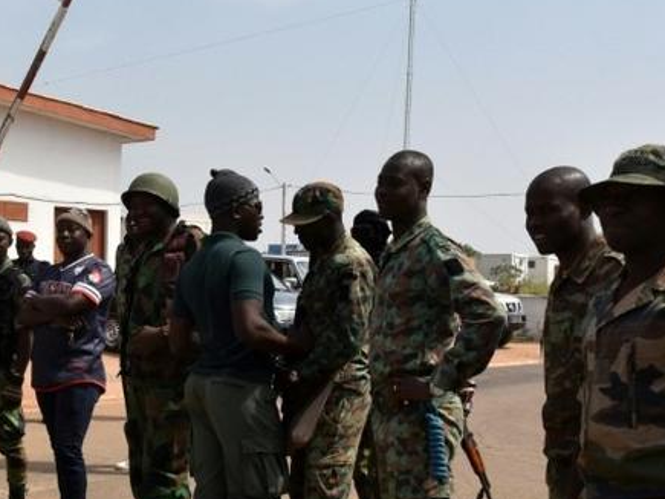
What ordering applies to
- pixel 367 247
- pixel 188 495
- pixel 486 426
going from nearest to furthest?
1. pixel 188 495
2. pixel 367 247
3. pixel 486 426

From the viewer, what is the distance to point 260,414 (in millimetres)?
4453

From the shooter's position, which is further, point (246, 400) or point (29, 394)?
point (29, 394)

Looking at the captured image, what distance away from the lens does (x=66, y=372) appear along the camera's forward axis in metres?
5.91

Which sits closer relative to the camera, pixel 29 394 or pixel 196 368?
pixel 196 368

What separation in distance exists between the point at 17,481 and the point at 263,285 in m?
2.94

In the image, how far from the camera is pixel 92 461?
353 inches

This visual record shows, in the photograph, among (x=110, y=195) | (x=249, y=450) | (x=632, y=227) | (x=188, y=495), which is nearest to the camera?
(x=632, y=227)

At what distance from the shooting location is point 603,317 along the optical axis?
2.84 metres

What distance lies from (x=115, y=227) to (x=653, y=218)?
1810 centimetres

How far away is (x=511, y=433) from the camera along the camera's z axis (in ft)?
36.3

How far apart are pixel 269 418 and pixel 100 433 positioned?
6.37 metres

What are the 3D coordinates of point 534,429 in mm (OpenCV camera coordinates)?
(2054, 1830, 11425)

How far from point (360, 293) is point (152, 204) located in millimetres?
1259

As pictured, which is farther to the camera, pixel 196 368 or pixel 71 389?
pixel 71 389

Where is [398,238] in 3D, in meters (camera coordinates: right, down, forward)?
(0.27, -0.05, 4.55)

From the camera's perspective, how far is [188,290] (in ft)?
15.2

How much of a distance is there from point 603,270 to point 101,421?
7980 mm

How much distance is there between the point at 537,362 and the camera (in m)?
20.5

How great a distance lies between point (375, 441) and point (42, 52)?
6.04 m

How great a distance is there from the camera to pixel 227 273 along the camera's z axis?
4.47m

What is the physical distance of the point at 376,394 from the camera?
4.48 m

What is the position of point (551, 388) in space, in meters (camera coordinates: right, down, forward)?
(0.85, 0.54, 4.38)
